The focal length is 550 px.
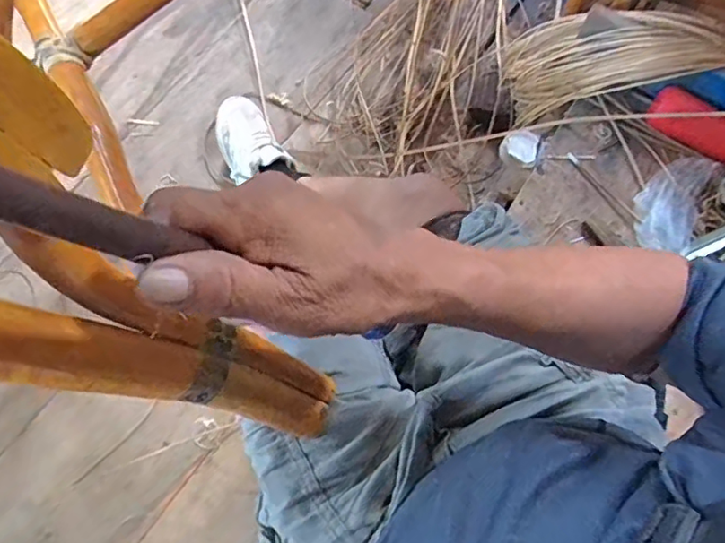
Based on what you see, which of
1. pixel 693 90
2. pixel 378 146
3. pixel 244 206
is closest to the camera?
pixel 244 206

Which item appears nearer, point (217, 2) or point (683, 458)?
point (683, 458)

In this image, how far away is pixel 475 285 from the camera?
26.0 cm

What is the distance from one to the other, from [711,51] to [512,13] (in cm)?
59.3

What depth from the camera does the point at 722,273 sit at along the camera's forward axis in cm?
31.5

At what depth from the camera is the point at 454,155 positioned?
99.6 cm

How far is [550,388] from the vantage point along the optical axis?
480 mm

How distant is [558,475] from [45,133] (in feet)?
1.032

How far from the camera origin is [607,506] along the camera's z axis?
30.4 centimetres

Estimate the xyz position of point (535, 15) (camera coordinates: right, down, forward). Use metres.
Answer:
(0.372, -0.551, 1.112)

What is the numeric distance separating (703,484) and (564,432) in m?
0.166

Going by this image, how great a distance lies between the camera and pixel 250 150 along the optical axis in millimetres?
890

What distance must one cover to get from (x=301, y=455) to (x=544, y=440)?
18.6cm

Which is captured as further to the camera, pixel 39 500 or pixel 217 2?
pixel 217 2

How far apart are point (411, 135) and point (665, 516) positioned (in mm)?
844

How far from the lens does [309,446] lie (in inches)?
17.26

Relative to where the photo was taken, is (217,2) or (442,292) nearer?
(442,292)

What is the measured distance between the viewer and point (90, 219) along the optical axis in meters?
0.170

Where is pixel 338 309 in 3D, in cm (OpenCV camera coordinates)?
(-0.9, 1.5, 21.9)

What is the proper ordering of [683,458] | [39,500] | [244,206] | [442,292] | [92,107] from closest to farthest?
[244,206], [442,292], [683,458], [92,107], [39,500]

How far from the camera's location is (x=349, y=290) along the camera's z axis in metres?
0.220

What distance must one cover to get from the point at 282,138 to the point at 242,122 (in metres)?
0.112

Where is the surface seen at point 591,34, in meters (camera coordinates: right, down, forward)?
(0.296, -0.306, 0.663)
